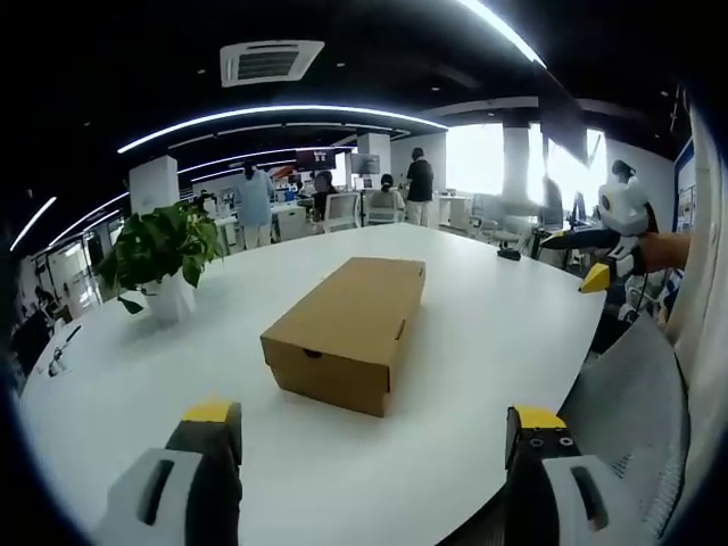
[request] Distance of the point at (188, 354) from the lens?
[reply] 0.35 meters
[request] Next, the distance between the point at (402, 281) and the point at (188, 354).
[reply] 0.43 meters
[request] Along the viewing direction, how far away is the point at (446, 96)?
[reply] 3.22 meters
